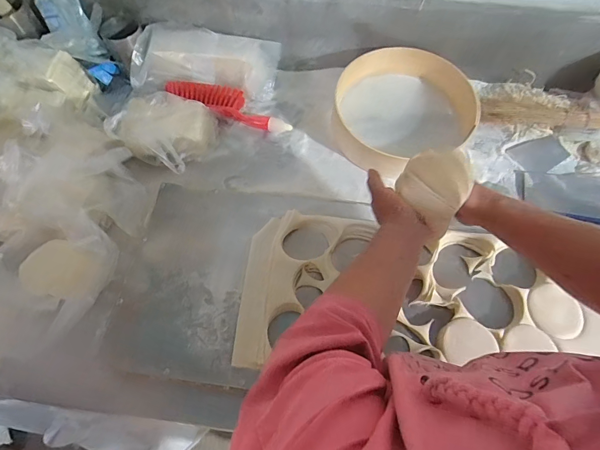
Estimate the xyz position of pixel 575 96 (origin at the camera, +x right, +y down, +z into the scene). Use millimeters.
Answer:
(656, -307, 839)

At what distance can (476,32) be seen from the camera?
0.796 m

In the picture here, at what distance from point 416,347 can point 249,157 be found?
0.509 meters

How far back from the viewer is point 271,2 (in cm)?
78.1

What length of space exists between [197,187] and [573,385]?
2.258 feet

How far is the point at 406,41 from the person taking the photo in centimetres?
84.0

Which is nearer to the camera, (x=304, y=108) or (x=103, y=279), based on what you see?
(x=103, y=279)

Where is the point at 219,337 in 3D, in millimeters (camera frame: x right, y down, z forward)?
(-132, 183, 574)

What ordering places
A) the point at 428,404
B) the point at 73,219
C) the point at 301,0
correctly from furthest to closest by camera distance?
the point at 301,0, the point at 73,219, the point at 428,404

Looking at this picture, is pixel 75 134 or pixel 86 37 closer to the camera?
pixel 75 134

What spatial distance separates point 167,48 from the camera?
0.838m

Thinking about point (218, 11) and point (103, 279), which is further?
point (218, 11)

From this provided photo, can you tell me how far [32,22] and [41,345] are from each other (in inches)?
29.68

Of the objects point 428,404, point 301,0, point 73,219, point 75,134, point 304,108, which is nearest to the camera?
point 428,404

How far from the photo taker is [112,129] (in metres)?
0.650

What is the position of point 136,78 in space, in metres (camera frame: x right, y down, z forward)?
(-0.381, -0.343, 0.823)

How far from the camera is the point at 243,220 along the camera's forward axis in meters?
0.689

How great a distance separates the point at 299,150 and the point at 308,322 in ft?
1.765

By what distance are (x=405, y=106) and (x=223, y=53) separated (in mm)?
453

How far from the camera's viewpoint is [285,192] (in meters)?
0.740

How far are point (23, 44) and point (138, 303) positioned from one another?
60.0cm

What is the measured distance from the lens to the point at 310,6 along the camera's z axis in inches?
30.45

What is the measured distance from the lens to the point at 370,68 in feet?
2.772
